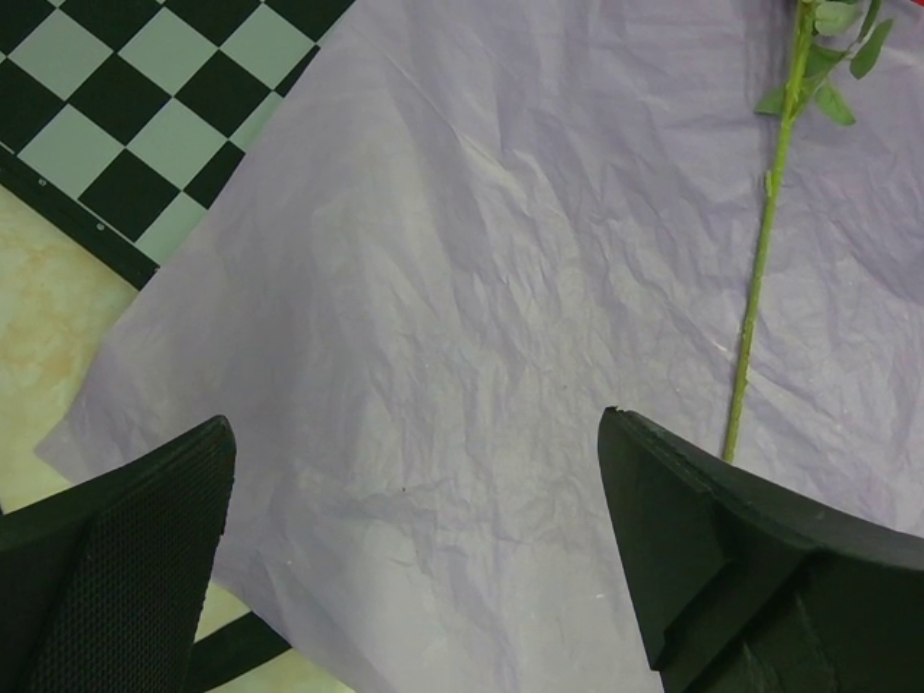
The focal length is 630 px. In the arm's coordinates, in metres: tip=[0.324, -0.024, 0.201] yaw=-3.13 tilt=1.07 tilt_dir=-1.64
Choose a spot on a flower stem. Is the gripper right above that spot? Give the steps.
Flower stem: at (731, 441)
Spot straight below the gripper: (377, 448)
Gap right in the picture ≈ 0.202 m
Gap up in the picture ≈ 0.006 m
Picture right, in the arm's axes = (cos(yaw), sin(yaw)) = (cos(-3.13), sin(-3.13)) = (-1.000, -0.012)
Picture up, in the arm's axes = (-sin(yaw), cos(yaw)) = (0.012, -1.000)
Move = gap right * picture right + gap up * picture up = 0.202 * (-1.000, -0.012) + 0.006 * (0.012, -1.000) = (-0.202, -0.008) m
Goal = tip + move = (0.324, -0.024) + (-0.202, -0.008) = (0.122, -0.032) m
Length of the move = sqrt((-0.202)^2 + (-0.008)^2) = 0.202 m
Lined up (within 0.02 m)? 0.202 >= 0.02, so no
